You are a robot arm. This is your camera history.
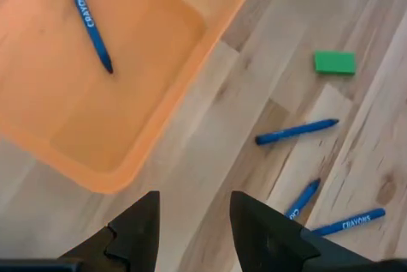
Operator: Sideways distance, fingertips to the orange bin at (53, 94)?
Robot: For the fingers to line up with the orange bin at (53, 94), the hand should shift 0.105 meters left.
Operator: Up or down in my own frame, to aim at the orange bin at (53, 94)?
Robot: To face the orange bin at (53, 94) head-on, the arm should shift in its camera frame up.
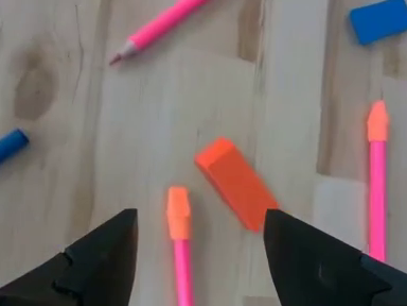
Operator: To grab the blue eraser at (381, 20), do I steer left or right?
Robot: In this image, the blue eraser at (381, 20) sits on the gripper's right.
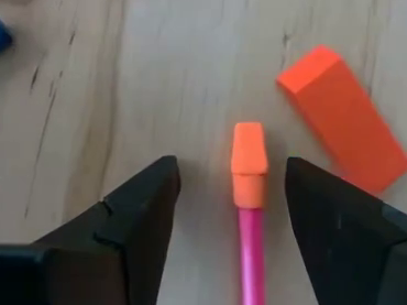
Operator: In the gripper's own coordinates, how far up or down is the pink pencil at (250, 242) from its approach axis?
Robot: Looking through the wrist camera, the vertical separation between the gripper's forward line and the pink pencil at (250, 242) is 0.005 meters down.
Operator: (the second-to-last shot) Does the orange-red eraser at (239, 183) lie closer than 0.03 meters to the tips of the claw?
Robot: nope
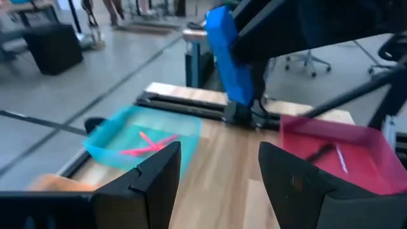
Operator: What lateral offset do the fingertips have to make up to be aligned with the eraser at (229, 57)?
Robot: In the left-right direction, the eraser at (229, 57) is displaced from the claw by 0.003 meters right.
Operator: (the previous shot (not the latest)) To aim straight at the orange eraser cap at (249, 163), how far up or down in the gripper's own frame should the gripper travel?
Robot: Looking through the wrist camera, the vertical separation between the gripper's forward line and the orange eraser cap at (249, 163) is 0.014 meters up.
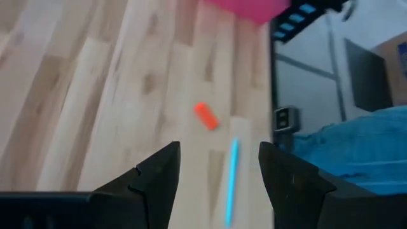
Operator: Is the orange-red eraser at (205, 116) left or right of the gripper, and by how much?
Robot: Lining my fingers up with the orange-red eraser at (205, 116) takes a sideways move of 0.010 meters left.
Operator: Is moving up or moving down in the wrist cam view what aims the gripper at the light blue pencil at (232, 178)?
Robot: Going by the hand-eye camera, the hand must shift toward the light blue pencil at (232, 178) down.
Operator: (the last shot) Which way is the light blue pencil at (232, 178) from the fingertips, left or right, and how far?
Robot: The arm's lateral step to align the jaws with the light blue pencil at (232, 178) is 0.037 meters right.
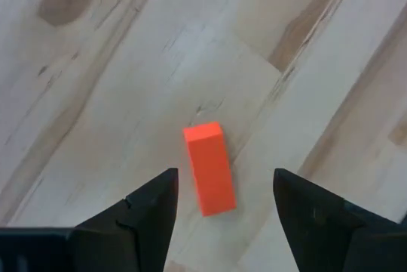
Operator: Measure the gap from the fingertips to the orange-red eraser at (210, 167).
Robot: The orange-red eraser at (210, 167) lies roughly 0.026 meters from the fingertips.
